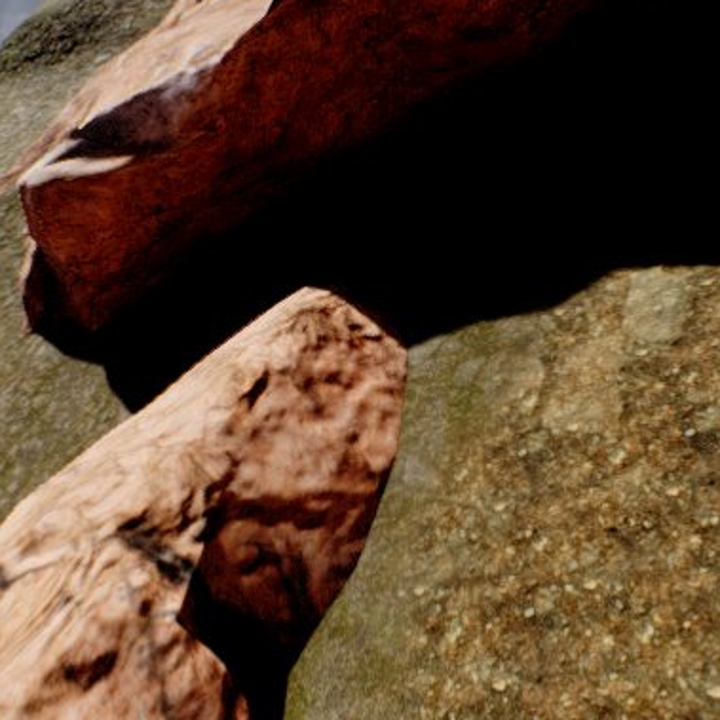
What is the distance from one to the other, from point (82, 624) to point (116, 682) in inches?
43.5

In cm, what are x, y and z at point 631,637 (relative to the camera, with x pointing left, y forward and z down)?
(-420, 947, 423)

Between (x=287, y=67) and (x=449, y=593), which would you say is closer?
(x=449, y=593)

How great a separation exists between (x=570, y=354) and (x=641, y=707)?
6521 millimetres

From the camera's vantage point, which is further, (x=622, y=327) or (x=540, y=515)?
(x=622, y=327)

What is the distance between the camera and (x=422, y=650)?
10799 millimetres

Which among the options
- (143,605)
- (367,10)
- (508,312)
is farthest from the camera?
(367,10)

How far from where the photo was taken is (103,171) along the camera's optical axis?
18.5 metres

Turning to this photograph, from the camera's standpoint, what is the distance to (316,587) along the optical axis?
12.2 m

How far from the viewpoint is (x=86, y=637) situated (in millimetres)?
10263

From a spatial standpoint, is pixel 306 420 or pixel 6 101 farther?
pixel 6 101

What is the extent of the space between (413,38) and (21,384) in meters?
18.2

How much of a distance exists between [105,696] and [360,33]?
56.3 ft

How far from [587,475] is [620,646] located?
9.48ft

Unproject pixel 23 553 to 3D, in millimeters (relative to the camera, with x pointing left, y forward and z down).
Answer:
(6634, 12811, 3791)

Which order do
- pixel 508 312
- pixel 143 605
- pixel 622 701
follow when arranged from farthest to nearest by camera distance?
pixel 508 312
pixel 143 605
pixel 622 701

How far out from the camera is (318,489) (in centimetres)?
1291

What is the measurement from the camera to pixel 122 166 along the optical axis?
1859 centimetres

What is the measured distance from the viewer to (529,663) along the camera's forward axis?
9911 millimetres

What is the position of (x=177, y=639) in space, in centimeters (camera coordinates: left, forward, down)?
(296, 1055, 454)

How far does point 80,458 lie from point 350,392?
25.0 feet

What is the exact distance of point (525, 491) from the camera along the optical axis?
11692 millimetres

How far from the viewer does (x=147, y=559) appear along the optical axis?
11507mm
